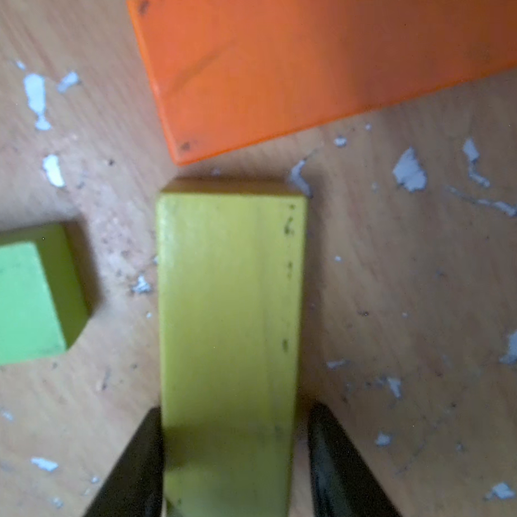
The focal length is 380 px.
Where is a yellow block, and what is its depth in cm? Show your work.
Pixel: (241, 368)
Opposite edges: (161, 366), (297, 366)
Span in the image = 297 − 161 = 136 px
Actual span ≈ 2.9 cm
Depth = focal length × actual span / span in the image = 380 × 2.9 / 136 = 8.1 cm
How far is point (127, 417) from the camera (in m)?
0.098
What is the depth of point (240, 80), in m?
0.068
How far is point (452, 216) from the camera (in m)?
0.085
